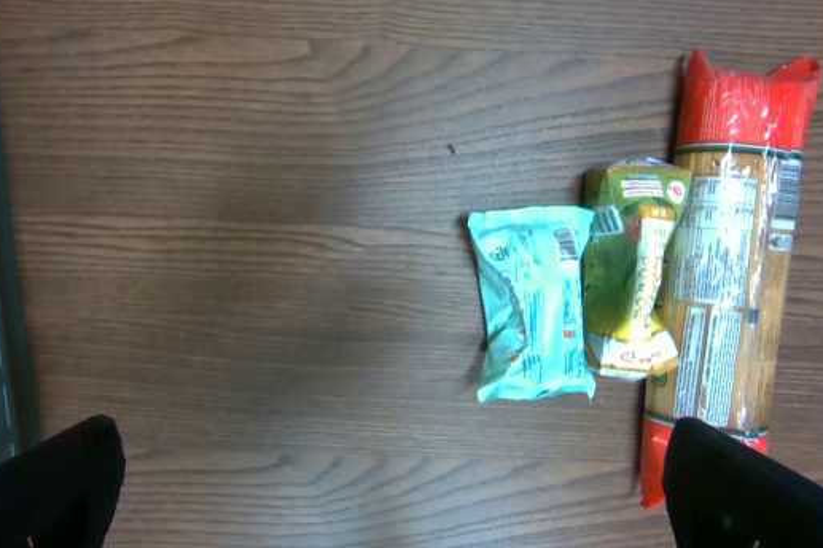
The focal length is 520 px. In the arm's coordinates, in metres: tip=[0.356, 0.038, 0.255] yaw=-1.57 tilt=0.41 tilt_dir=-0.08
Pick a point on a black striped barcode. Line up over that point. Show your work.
Black striped barcode: pixel (788, 191)
Spot straight below the gripper: (371, 292)
Gap right in the image ≈ 0.264 m
Gap up in the image ≈ 0.069 m
Image right, in the arm's axes = (cos(yaw), sin(yaw)) = (cos(-1.57), sin(-1.57)) = (0.001, -1.000)
Image up, in the arm's axes = (-sin(yaw), cos(yaw)) = (1.000, 0.001)
Move = gap right × image right + gap up × image up = 0.264 × (0.001, -1.000) + 0.069 × (1.000, 0.001) = (0.069, -0.264) m
Goal = tip + move = (0.356, 0.038) + (0.069, -0.264) = (0.425, -0.226) m
Length of the move = √(0.069² + (-0.264)²) = 0.273 m
Lined up before the move (within 0.02 m)? 0.273 ≥ 0.02, so no
